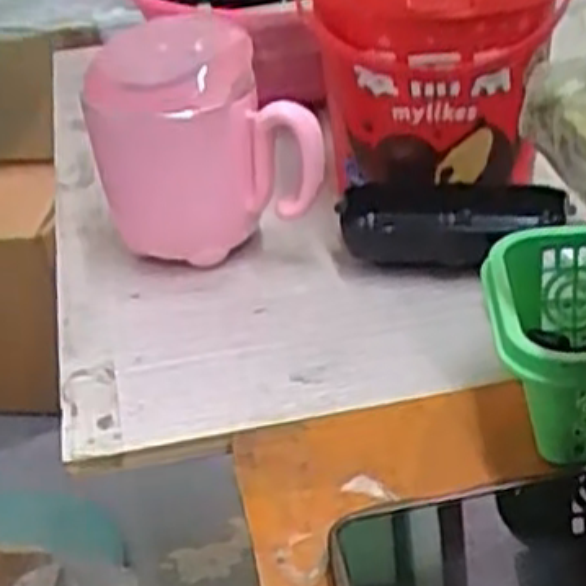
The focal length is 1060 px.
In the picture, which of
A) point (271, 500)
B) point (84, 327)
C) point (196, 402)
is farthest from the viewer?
point (84, 327)

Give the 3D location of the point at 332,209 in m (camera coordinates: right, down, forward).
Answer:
(0.019, -0.039, 0.517)

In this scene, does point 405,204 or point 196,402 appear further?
point 405,204

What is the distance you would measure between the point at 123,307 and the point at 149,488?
92.9cm

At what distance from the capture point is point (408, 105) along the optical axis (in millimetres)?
510

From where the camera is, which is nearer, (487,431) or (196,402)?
(487,431)

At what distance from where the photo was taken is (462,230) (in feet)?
1.728

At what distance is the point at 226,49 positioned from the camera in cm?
48.3

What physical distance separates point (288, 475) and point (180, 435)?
0.049 meters

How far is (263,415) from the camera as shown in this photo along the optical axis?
42.6cm

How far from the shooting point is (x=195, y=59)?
47.6 cm

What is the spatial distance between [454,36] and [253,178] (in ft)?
0.412

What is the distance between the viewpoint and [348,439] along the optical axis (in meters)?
0.403

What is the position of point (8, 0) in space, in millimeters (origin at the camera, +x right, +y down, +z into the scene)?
(-421, -433, 1723)

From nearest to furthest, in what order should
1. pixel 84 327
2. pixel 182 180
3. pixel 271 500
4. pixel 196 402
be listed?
pixel 271 500
pixel 196 402
pixel 84 327
pixel 182 180

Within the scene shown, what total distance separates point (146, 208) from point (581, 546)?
1.021 feet

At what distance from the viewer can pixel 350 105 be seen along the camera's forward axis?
0.543 metres

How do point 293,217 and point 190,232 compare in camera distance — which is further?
point 190,232

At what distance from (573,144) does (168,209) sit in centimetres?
30.8

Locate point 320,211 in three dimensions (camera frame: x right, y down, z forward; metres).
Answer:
(0.014, -0.038, 0.515)

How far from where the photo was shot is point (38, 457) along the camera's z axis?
1.473 meters

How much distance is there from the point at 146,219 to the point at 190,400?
19.0 centimetres

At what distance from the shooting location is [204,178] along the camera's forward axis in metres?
0.546
